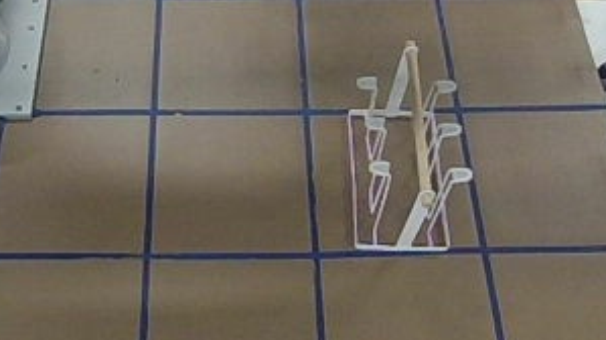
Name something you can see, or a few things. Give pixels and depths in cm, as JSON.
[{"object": "white wire cup rack", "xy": [402, 181], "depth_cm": 111.5}]
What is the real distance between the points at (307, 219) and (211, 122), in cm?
21.7
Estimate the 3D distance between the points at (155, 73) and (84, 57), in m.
0.123
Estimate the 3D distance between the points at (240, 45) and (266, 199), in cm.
28.6
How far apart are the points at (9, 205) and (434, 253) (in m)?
0.621
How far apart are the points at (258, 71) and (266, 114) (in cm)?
8.3
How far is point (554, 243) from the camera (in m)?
1.066
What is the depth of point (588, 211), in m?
1.088
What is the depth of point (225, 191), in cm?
111.5
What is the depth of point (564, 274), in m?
1.042
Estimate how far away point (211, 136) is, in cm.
116.1
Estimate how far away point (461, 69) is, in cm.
122.0
